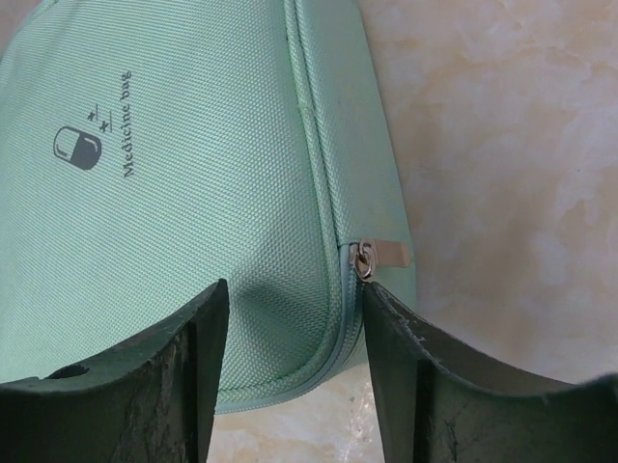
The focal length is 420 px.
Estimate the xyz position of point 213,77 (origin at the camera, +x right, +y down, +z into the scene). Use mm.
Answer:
(-39, -63, 171)

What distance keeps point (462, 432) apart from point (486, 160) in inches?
7.20

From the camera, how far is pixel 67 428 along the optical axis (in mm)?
50

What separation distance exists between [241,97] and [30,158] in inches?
5.34

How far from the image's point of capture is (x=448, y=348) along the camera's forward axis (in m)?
0.088

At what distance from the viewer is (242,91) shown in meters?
0.165

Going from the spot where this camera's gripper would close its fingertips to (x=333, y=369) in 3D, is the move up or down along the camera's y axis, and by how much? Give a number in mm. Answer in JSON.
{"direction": "down", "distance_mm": 28}

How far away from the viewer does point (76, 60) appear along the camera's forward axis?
21.2cm

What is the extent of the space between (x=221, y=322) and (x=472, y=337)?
0.440ft

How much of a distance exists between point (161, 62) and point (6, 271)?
14.6 centimetres

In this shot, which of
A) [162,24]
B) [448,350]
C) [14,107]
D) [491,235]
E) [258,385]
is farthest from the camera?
[14,107]

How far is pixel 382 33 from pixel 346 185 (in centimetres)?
14.5

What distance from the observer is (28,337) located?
0.211m

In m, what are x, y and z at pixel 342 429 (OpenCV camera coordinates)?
(0.018, 0.110, 0.229)

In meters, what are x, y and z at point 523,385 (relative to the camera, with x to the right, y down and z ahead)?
(0.033, 0.024, 0.064)

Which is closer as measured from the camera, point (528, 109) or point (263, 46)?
point (263, 46)

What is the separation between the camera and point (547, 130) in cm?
20.4

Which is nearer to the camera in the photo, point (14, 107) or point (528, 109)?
point (528, 109)

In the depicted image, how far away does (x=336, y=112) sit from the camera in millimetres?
168

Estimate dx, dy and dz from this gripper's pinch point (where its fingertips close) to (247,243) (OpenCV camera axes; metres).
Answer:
(-0.018, -0.017, 0.006)

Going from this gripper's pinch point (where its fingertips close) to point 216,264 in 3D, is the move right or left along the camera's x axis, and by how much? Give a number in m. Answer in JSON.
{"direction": "left", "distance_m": 0.030}

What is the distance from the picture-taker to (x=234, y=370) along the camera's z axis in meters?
0.153

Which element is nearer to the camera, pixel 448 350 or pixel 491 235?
pixel 448 350

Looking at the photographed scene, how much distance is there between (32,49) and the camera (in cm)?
23.8

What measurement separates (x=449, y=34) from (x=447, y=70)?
22 mm

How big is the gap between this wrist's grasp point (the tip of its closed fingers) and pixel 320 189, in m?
0.038

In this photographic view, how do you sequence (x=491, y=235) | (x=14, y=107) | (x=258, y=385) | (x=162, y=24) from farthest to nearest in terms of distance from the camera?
(x=14, y=107) → (x=491, y=235) → (x=162, y=24) → (x=258, y=385)
